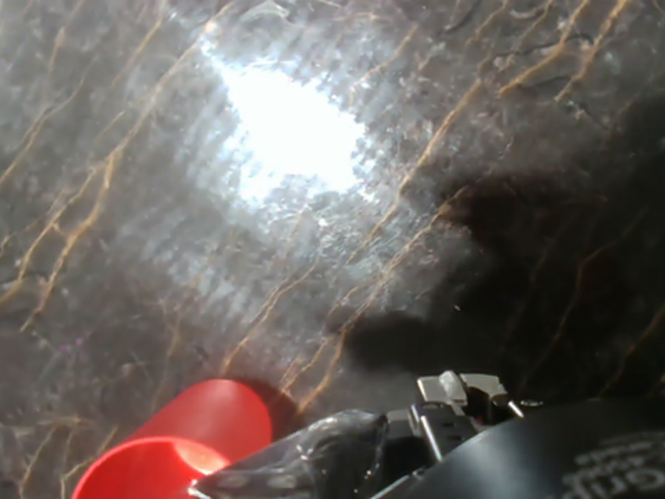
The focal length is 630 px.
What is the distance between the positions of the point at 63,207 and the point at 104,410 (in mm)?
110

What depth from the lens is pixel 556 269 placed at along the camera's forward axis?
319mm

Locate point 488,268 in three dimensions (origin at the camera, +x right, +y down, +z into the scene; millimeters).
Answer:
(80, 10, 321)

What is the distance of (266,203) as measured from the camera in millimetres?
321

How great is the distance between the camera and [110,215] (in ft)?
1.07

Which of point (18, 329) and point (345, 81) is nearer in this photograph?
point (345, 81)

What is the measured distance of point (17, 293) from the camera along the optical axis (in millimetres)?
332

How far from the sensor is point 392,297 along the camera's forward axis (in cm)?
32.5

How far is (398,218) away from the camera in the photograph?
1.048ft

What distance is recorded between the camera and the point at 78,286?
33.1cm

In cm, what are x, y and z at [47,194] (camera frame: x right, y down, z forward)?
(-14.5, -2.8, 32.5)

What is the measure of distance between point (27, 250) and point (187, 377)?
105 millimetres

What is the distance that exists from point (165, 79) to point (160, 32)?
0.074ft

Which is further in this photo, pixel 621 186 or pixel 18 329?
pixel 18 329

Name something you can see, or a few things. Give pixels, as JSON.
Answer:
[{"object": "cup", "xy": [175, 447]}]

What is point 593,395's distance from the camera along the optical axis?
0.33 meters

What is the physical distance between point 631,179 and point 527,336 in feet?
0.31
